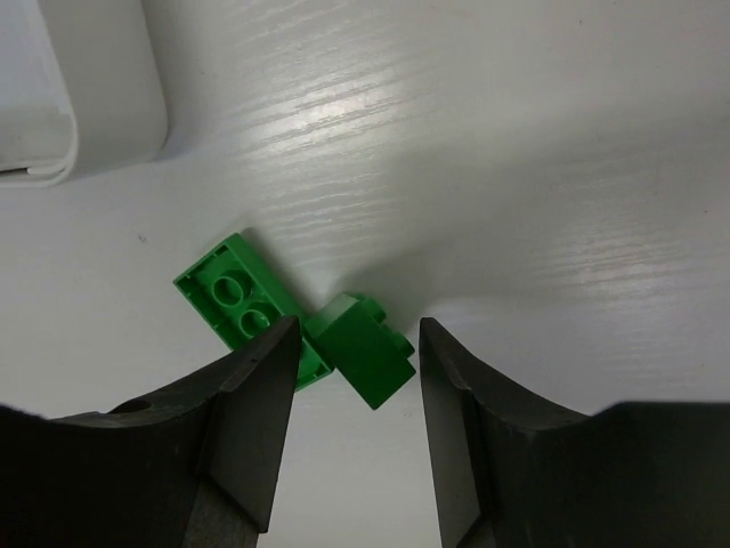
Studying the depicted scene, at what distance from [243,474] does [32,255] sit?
16.8 cm

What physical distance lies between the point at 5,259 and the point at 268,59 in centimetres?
15.5

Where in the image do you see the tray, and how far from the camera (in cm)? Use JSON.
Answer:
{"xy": [80, 103], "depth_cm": 12.1}

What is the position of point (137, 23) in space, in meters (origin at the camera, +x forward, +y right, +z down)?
(0.141, -0.076, -0.079)

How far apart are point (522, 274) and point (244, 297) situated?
10.1 centimetres

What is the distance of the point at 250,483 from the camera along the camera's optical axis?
0.095 m

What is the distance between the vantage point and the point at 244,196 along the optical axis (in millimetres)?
163

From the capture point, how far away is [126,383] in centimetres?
21.2

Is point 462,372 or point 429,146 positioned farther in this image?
point 429,146

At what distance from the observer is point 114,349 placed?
205 millimetres

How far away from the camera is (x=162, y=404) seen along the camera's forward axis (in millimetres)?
76

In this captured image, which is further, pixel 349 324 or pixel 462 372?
pixel 349 324

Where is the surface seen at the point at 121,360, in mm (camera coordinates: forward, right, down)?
(207, -118, 42)

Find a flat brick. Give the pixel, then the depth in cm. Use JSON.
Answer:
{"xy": [234, 295], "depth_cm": 17.3}

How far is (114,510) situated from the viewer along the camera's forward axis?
0.052 meters

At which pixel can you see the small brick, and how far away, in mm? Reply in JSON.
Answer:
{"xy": [365, 348], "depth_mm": 139}

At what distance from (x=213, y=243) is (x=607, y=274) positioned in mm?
142

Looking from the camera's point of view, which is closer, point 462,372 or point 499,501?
point 499,501

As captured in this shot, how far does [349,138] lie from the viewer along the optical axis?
0.483 ft

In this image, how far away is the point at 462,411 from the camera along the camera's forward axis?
0.246 feet
